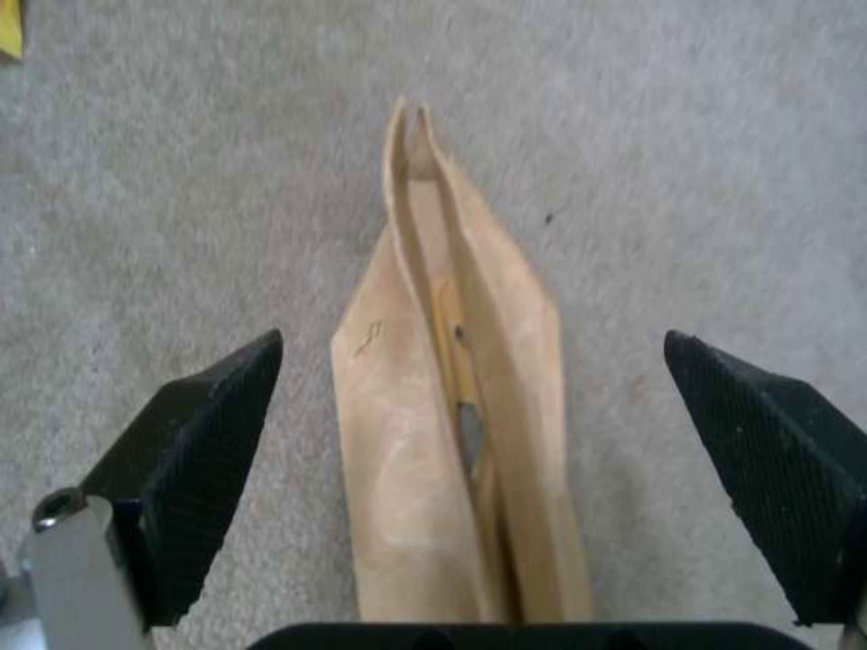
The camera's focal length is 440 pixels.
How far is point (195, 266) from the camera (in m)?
0.199
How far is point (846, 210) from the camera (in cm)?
34.0
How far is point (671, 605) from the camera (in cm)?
20.9
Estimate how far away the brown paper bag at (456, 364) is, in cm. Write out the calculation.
Real span ≈ 11.6 cm
Opposite edges: (334, 377), (561, 353)
Span in the image = √((561 − 334)² + (377 − 353)²) = 228 px
Depth = focal length × real span ÷ span in the image = 440 × 11.6 ÷ 228 = 22.4 cm
